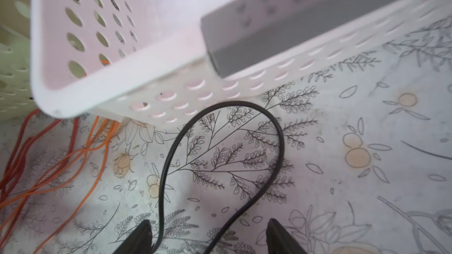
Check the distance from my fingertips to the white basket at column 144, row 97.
7.4 centimeters.

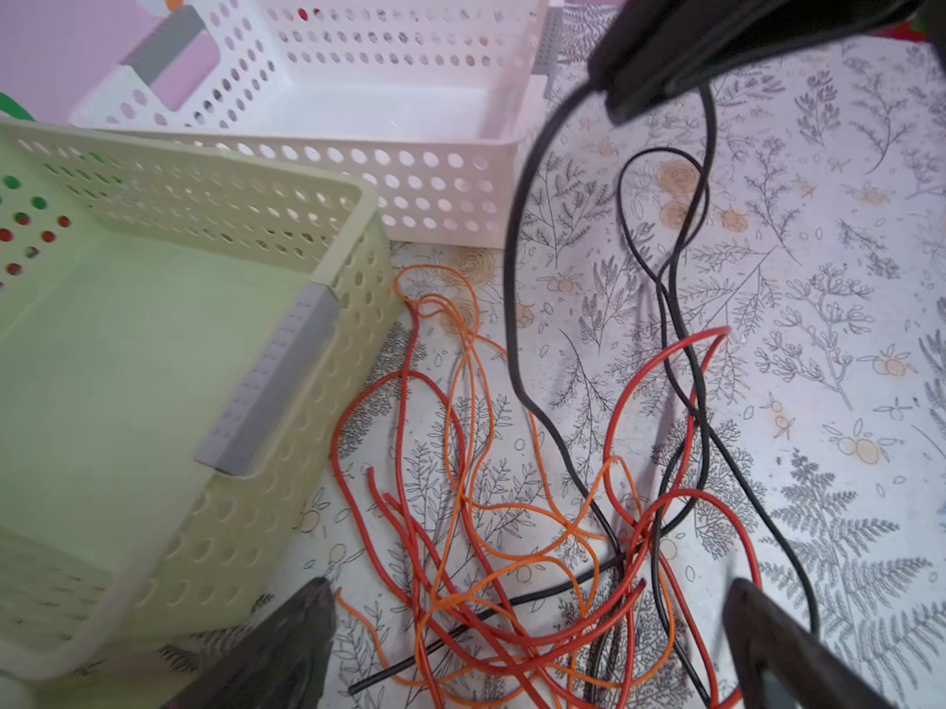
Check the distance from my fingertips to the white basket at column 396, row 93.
43.8 centimeters.

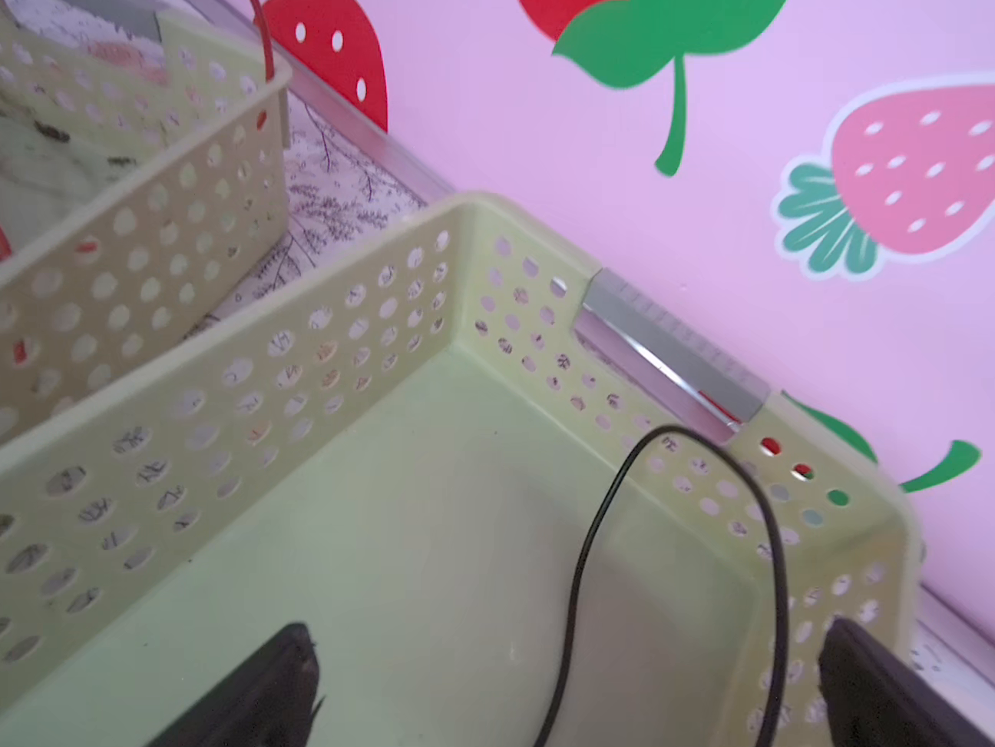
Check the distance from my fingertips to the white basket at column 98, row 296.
18.1 centimeters.

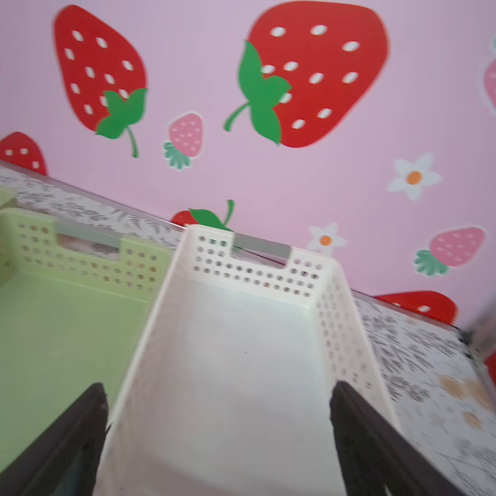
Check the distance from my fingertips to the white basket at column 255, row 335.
26.9 centimeters.

